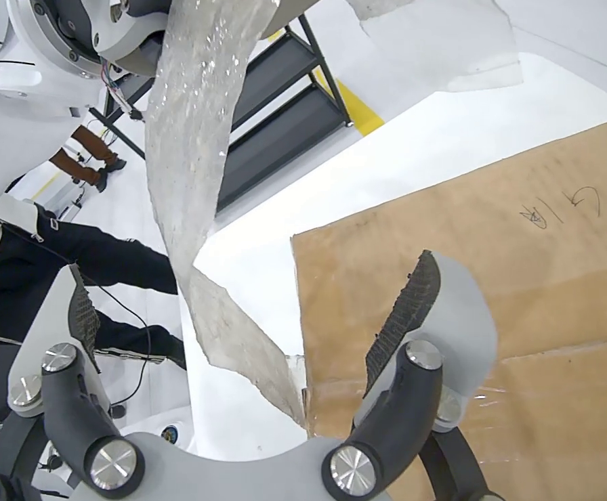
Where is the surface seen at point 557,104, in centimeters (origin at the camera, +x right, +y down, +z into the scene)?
(28.4, -16.4, 38.8)

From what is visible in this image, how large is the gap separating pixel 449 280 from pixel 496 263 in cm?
11.6

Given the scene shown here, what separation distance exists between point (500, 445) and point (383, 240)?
0.125 meters

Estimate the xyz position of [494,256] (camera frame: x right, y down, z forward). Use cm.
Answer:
(10.4, 0.3, 19.5)

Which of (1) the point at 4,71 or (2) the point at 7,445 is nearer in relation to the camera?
(2) the point at 7,445

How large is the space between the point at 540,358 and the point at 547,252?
0.056 meters

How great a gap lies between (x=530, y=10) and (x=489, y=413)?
1651 mm

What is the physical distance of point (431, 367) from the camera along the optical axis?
8.0 cm

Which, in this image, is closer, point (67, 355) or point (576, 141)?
point (67, 355)

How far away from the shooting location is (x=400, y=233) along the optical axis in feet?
0.739

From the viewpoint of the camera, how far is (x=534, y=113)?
0.397 meters

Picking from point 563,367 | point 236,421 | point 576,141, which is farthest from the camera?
point 236,421

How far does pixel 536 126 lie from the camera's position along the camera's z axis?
0.389 meters

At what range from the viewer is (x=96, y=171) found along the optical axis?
2.254m

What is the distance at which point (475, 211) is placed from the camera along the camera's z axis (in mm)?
211

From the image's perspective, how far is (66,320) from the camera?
8.3cm

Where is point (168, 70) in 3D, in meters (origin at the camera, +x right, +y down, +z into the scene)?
(-0.045, -0.060, 0.100)

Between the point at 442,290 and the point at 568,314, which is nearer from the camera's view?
the point at 442,290

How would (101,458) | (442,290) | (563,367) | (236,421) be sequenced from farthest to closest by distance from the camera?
(236,421), (563,367), (442,290), (101,458)

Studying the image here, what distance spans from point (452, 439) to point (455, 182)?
0.585ft

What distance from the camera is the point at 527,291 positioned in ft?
0.587

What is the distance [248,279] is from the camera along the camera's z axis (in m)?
0.465

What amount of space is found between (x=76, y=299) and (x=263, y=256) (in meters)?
0.381
